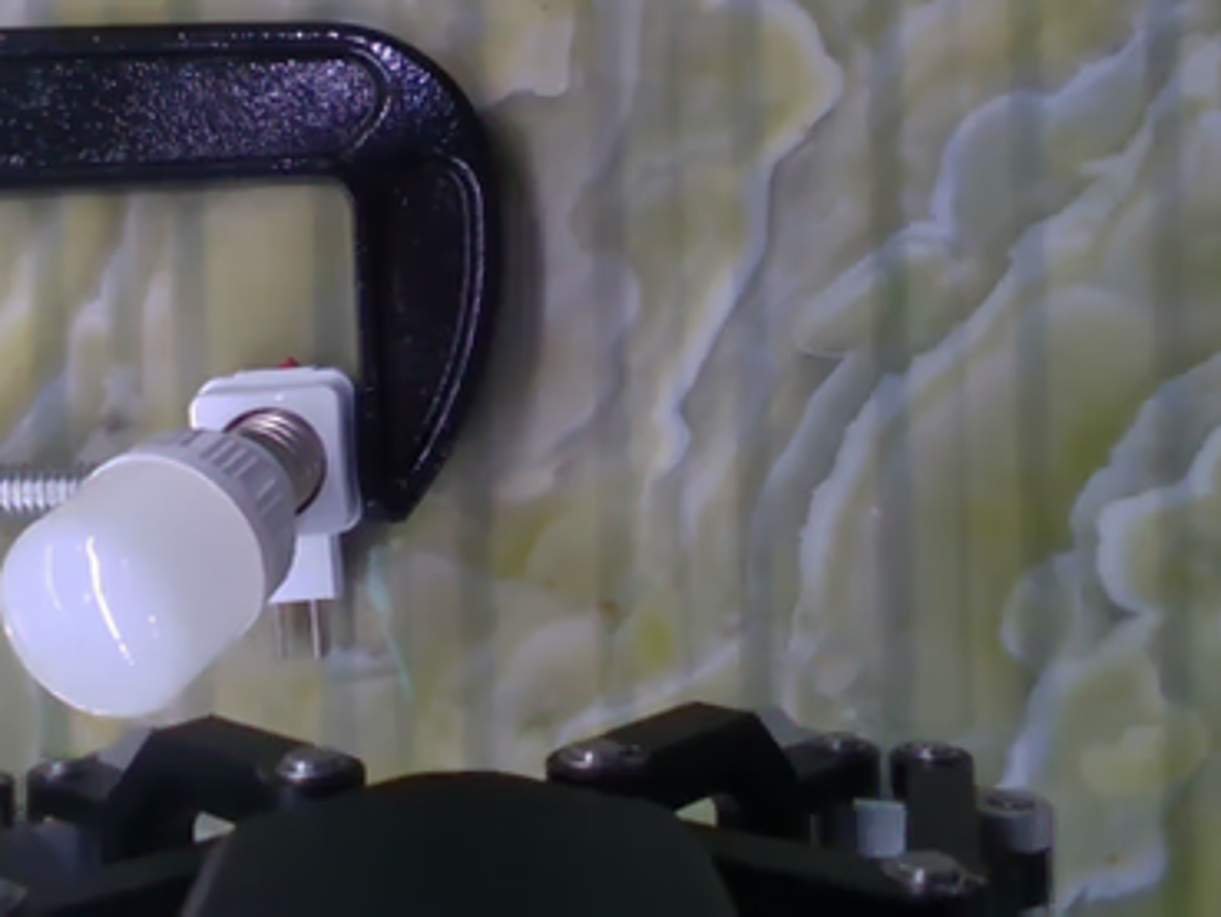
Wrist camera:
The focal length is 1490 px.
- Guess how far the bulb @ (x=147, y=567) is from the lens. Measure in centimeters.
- Maybe 30.9 cm.
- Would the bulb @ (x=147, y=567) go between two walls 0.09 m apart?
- yep
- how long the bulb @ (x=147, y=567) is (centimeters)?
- Best guess, 6.8 cm.
